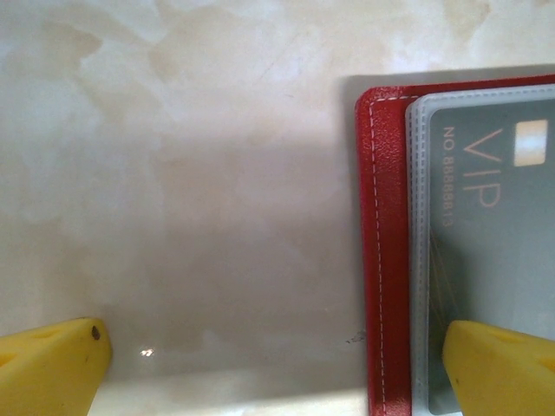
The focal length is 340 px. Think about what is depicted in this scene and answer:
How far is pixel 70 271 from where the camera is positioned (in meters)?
0.09

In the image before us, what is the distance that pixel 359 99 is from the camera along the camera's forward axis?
0.290 ft

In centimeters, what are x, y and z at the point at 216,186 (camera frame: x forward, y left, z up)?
(9.1, 1.5, 0.6)

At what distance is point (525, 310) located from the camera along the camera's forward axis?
0.314 ft

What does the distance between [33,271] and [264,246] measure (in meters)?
0.06

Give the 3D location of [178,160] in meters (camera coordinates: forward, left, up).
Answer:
(0.089, 0.024, 0.013)

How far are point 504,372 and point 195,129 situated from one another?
0.09 meters

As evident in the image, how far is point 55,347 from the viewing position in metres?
0.07

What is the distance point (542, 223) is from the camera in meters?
0.09

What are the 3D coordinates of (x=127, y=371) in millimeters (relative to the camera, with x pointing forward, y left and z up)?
(95, 41, -45)

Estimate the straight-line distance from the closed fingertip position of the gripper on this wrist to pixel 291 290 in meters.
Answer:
0.01

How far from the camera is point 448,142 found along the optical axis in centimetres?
8.3

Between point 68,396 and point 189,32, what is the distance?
3.64 inches

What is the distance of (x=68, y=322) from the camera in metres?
0.08

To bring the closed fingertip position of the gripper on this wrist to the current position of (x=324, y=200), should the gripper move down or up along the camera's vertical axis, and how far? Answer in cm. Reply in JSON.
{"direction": "up", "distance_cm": 3.7}

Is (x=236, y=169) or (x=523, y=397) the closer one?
(x=523, y=397)

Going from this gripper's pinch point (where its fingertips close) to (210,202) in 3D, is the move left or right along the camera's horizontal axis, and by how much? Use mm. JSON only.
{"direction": "left", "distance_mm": 17}

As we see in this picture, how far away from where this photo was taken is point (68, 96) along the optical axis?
0.09 metres

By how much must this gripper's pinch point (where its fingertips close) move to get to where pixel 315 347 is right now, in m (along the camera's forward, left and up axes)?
(0.006, -0.012, -0.006)

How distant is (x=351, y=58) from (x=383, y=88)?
12 millimetres

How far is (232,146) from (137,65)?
3.1 cm

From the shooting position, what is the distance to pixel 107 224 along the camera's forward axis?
3.52 inches

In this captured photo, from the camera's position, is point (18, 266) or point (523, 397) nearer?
point (523, 397)

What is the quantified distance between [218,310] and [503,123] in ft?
0.29
